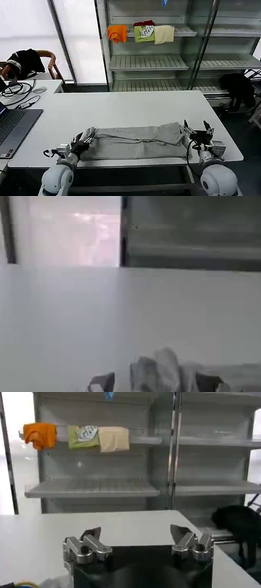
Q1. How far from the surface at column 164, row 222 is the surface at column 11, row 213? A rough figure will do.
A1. 91 centimeters.

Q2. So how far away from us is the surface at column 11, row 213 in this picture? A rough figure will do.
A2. 166 centimeters.

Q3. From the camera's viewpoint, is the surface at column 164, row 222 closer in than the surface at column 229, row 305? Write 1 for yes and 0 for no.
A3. 0

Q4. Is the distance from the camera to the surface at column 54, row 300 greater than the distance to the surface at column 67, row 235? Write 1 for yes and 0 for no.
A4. 0

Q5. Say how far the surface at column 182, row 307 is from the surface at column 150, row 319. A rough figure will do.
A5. 7 centimeters.

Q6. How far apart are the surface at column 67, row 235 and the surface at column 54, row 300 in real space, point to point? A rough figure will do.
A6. 134 centimeters.

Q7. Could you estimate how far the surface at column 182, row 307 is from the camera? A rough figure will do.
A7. 42 centimeters.

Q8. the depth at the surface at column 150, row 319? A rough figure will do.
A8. 38 centimeters.

